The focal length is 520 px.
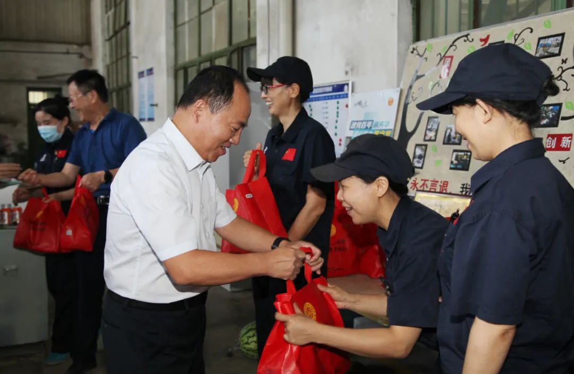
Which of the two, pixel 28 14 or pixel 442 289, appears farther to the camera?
pixel 28 14

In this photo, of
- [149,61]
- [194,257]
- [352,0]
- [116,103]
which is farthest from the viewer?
[116,103]

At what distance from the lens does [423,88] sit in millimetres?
3023

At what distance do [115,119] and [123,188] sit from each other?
5.78ft

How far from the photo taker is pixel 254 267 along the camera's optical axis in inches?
58.8

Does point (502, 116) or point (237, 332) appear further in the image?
point (237, 332)

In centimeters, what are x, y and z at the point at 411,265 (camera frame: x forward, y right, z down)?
(145, 35, 22)

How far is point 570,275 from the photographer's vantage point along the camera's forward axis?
1116 mm

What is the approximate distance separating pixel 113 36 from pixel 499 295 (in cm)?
1167

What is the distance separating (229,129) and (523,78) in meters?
0.83

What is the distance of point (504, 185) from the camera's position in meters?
1.09

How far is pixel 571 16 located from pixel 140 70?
8142mm

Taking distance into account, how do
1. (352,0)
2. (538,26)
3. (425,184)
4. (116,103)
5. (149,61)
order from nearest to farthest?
(538,26)
(425,184)
(352,0)
(149,61)
(116,103)

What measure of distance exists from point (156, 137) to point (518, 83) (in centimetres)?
100

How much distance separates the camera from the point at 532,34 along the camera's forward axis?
8.09 feet

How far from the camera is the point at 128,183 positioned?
145 centimetres

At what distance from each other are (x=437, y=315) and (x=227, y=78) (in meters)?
0.91

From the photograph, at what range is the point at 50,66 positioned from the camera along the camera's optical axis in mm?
12016

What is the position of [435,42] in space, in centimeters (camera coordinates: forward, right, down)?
(302, 87, -84)

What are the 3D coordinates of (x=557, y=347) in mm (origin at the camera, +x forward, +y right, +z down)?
(1156, 604, 359)

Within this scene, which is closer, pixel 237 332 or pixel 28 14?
pixel 237 332

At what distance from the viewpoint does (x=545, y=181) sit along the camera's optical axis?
109cm

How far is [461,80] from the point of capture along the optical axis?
1.13 m
